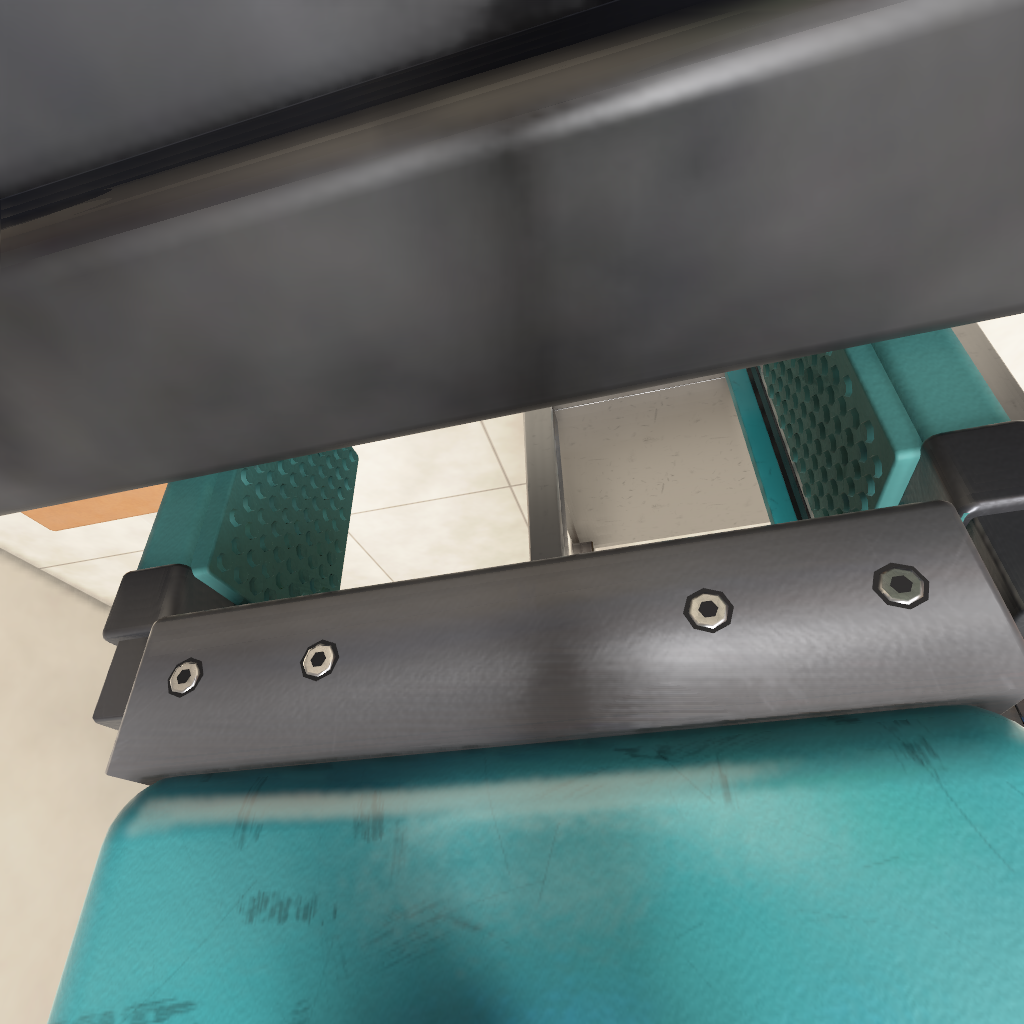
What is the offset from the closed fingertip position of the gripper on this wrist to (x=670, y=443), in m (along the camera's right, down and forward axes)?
(0.219, -0.064, 0.737)

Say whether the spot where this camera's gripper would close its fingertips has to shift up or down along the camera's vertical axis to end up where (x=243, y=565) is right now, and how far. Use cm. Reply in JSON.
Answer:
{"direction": "down", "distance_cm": 4.0}

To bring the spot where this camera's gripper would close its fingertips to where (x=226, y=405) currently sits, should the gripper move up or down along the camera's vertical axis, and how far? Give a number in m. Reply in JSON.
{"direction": "down", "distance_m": 0.018}

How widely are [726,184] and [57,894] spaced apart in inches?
97.33

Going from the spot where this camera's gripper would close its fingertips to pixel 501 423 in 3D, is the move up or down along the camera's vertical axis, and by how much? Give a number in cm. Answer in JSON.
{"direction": "up", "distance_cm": 16.9}

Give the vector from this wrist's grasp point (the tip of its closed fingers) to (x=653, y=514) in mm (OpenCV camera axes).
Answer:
(229, 36, 886)

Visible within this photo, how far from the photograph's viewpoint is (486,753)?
6.2 cm

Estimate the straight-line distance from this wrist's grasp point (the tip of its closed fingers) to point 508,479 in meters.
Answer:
1.449

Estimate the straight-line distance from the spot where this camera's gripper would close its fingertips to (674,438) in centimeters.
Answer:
76.5

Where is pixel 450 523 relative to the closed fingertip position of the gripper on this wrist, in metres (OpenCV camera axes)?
(-0.177, 0.064, 1.612)

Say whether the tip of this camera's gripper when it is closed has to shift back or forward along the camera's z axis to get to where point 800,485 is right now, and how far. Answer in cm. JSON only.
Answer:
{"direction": "forward", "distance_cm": 48.0}

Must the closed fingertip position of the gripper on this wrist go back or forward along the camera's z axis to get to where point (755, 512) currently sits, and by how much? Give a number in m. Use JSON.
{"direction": "forward", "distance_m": 0.888}

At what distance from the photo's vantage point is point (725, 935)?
4.7 centimetres

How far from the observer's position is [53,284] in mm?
63

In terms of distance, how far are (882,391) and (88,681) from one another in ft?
8.048

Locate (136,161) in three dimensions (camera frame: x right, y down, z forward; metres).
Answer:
(-0.038, -0.035, 0.062)

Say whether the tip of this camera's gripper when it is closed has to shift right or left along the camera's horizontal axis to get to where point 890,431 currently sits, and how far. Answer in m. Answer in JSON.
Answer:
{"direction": "right", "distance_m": 0.043}

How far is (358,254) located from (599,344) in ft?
0.092

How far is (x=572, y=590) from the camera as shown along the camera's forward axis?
67mm

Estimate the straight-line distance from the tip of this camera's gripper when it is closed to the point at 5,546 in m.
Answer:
2.218
